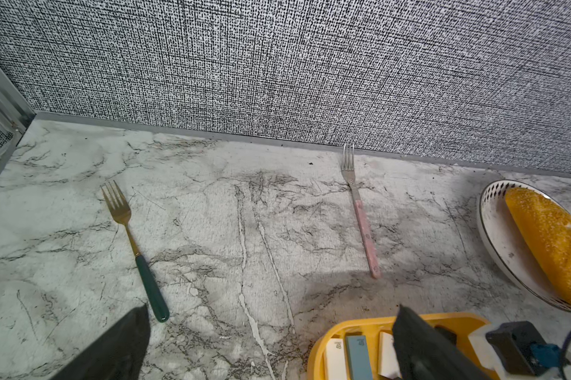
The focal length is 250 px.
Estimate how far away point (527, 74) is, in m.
0.379
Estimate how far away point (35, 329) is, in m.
0.272
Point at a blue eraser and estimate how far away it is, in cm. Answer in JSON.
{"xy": [358, 356], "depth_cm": 29.1}
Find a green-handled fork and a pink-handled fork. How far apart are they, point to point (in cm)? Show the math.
Green-handled fork: at (114, 198), depth ≈ 35.0 cm
Pink-handled fork: at (348, 150), depth ≈ 46.1 cm
Gap in the image plane ≈ 37.2 cm
Depth gap = 46.1 - 35.0 = 11.1 cm
Straight-line distance = √(gap in the image plane² + depth gap²) = √(37.2² + 11.1²) = 38.8 cm
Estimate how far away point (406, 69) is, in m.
0.375
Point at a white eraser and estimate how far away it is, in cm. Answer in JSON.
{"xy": [336, 367], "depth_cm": 28.6}
